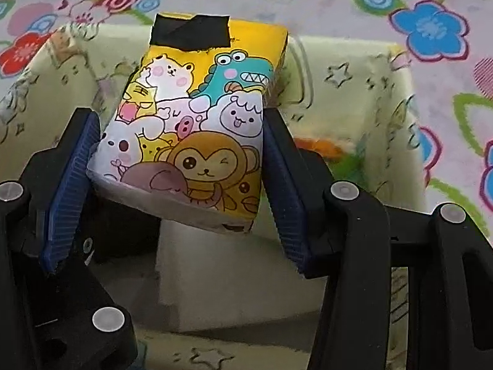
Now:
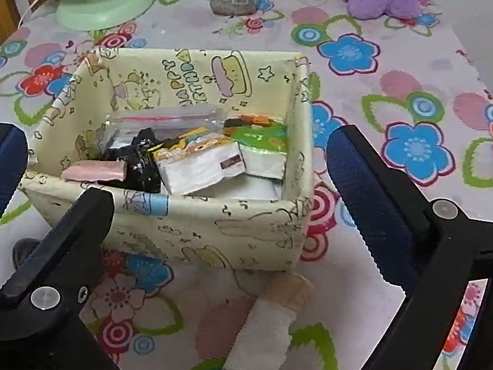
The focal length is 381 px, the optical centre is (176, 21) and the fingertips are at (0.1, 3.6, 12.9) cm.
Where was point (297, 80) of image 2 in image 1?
[397, 96]
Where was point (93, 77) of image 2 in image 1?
[61, 70]
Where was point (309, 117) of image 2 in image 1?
[420, 163]
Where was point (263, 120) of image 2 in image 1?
[326, 149]
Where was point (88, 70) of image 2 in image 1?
[51, 59]
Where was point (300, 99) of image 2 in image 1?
[407, 133]
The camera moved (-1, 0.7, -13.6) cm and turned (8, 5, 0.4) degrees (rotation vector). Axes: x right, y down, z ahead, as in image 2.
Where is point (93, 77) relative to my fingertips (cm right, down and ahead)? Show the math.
In image 1: (61, 70)
Lens distortion: small
Corrected for the turn = (61, 70) rotated by (-8, -5, -0.4) degrees = (20, 129)
Shift in x = 20 - 93 = -73 px
Pixels from centre = 20 - 176 = -156 px
Depth = (focal length * move right - pixels from centre * move ahead) / shift = (381 * (-1) - (-156) * (-13.6)) / (-73) = (-381 - 2121.6) / (-73) = -2502.6 / (-73) = 34.3 cm
Right of the camera ≈ -7.6 cm
Down from the camera ≈ 5.1 cm
Offset = (right, down, depth) - fingertips = (-7.6, 5.1, 34.3) - (0.1, 3.6, 12.9) = (-7.7, 1.5, 21.4) cm
Would closing now pinch that exact spot? no
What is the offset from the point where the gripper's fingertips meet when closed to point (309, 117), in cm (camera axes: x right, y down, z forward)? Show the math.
In image 1: (420, 163)
Lens distortion: too large to triangulate
Depth by eye ≈ 24.0 cm
Right of the camera ≈ 9.0 cm
Down from the camera ≈ 6.5 cm
Offset = (right, down, depth) - fingertips = (9.0, 6.5, 24.0) - (0.1, 3.6, 12.9) = (8.9, 2.9, 11.1) cm
Would closing now pinch that exact spot? no
